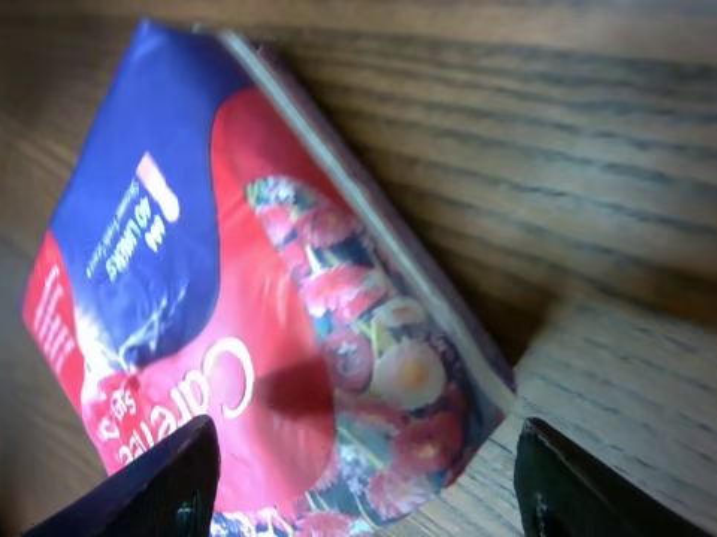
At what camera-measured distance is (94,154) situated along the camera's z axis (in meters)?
0.119

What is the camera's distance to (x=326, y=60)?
0.469 ft

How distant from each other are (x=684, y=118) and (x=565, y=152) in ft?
0.079

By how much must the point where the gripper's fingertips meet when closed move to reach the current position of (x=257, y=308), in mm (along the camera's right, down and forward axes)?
(-22, -26, 5)

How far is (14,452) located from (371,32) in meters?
0.404

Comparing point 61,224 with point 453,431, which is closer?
point 453,431

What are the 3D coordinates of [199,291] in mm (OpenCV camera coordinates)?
(-35, 5, 107)

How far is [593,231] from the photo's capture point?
114 millimetres

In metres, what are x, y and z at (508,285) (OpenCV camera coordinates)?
(0.040, 0.005, 0.128)

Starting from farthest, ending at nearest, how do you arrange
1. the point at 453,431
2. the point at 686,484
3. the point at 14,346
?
1. the point at 14,346
2. the point at 686,484
3. the point at 453,431

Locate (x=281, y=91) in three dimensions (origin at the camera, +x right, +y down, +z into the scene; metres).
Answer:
(-0.018, -0.042, 0.114)

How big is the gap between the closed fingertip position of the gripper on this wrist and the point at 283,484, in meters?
0.023

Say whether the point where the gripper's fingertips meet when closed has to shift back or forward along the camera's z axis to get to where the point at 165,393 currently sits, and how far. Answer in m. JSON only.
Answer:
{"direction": "forward", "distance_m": 0.024}

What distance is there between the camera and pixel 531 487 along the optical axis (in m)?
0.086

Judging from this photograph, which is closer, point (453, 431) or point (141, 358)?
point (453, 431)

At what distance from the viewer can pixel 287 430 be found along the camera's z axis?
101 mm

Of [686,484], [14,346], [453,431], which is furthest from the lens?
[14,346]

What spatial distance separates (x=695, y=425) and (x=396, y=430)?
0.075m

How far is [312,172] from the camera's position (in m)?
0.104

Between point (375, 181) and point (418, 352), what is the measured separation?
0.214 ft

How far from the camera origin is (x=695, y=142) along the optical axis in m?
0.099

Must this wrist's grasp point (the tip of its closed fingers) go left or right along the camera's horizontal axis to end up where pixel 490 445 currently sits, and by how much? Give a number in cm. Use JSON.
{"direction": "right", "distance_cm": 3.8}

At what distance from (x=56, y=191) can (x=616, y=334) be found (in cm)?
25.5

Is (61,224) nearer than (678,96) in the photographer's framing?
No

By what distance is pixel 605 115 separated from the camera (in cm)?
10.7

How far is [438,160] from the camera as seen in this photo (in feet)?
0.430

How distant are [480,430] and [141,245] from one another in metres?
0.087
